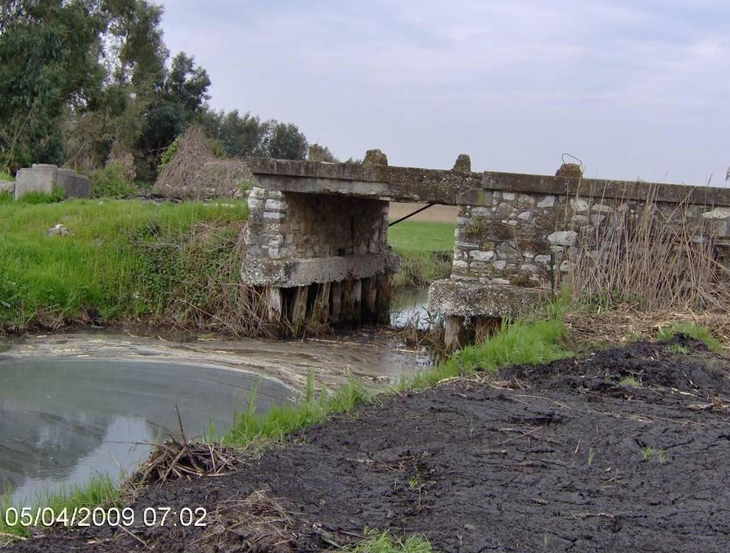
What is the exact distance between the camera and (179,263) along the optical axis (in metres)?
12.9

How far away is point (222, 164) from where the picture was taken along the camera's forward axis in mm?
17520

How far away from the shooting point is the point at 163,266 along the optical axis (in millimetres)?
13035

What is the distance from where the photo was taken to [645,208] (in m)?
10.2

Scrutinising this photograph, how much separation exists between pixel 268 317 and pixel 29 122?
57.9ft

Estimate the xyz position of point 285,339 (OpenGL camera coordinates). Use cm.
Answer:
(-116, -92, -1229)

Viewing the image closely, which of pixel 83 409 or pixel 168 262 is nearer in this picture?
pixel 83 409

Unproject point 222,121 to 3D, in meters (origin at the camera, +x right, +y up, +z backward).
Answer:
(-6.55, 7.11, -38.62)

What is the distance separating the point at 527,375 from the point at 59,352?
6131 mm

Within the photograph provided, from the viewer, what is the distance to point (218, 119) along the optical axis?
38.4 m

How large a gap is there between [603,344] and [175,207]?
26.9 feet

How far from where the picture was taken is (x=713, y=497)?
4.56 metres

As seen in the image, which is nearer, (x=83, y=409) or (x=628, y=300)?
(x=83, y=409)

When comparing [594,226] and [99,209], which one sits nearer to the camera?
[594,226]

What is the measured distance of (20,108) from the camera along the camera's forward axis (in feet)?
87.3

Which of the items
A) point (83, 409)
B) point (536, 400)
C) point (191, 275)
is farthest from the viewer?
point (191, 275)

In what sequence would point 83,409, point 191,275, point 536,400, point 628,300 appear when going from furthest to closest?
point 191,275 > point 628,300 > point 83,409 > point 536,400

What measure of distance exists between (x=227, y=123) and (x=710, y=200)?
3103 centimetres

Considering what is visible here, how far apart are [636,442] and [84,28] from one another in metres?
27.3

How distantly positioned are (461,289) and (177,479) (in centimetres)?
615

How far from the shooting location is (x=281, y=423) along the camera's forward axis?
6.02 m

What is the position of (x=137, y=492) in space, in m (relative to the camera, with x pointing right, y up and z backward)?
(-1.25, -1.19, -4.67)

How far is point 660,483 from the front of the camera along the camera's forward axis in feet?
15.7
